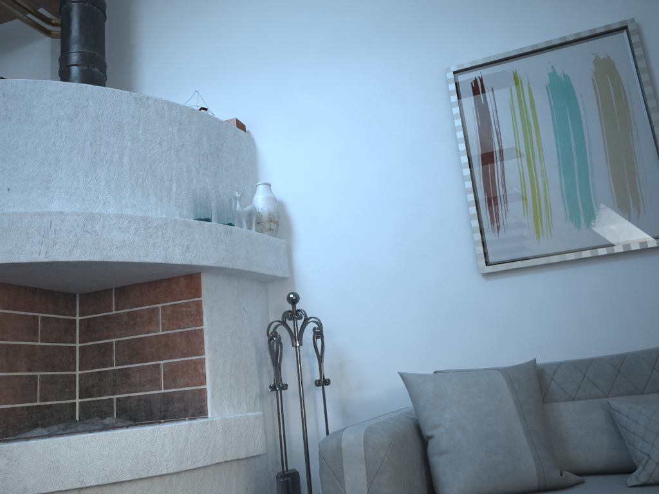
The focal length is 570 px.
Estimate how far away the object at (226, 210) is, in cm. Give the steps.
Opposite edges: (225, 194), (226, 224)
Physical span: about 16.1 cm
Span in the image = sqrt((226 - 225)^2 + (224 - 194)^2) = 30 px
Depth = focal length * physical span / span in the image = 570 * 16.1 / 30 = 305.9 cm
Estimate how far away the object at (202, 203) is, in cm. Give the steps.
Opposite edges: (201, 188), (202, 221)
Physical span: about 16.5 cm
Span in the image = sqrt((202 - 201)^2 + (221 - 188)^2) = 33 px
Depth = focal length * physical span / span in the image = 570 * 16.5 / 33 = 285.0 cm
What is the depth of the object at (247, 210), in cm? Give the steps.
Opposite edges: (235, 191), (254, 231)
Physical span: about 24.5 cm
Span in the image = sqrt((254 - 235)^2 + (231 - 191)^2) = 44 px
Depth = focal length * physical span / span in the image = 570 * 24.5 / 44 = 317.4 cm
